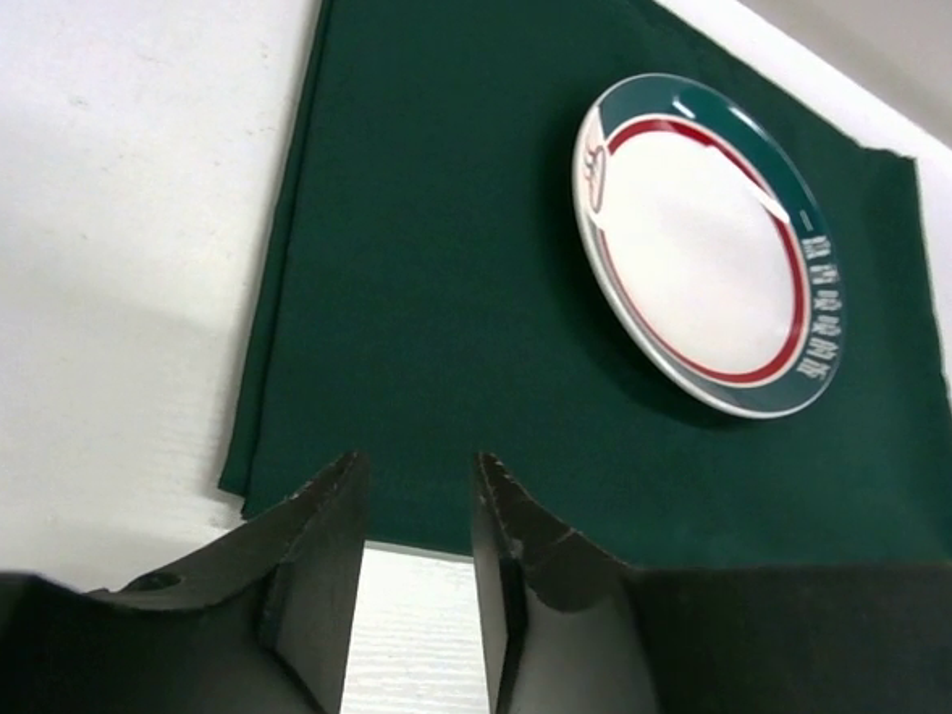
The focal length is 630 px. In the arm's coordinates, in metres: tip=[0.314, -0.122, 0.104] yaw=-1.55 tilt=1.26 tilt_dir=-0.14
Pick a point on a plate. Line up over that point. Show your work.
Plate: at (703, 233)
Spot straight below the gripper: (320, 519)
Error right in the image ≈ 0.206 m
Error up in the image ≈ 0.169 m
Image right, in the arm's axes = (cos(yaw), sin(yaw)) = (cos(-1.55), sin(-1.55)) = (0.021, -1.000)
Image up, in the arm's axes = (-sin(yaw), cos(yaw)) = (1.000, 0.021)
Move = error right × image right + error up × image up = 0.206 × (0.021, -1.000) + 0.169 × (1.000, 0.021) = (0.173, -0.202) m
Goal = tip + move = (0.314, -0.122) + (0.173, -0.202) = (0.487, -0.324) m
Length of the move = √(0.173² + (-0.202)²) = 0.266 m
Lined up already (within 0.02 m)? 0.266 ≥ 0.02, so no
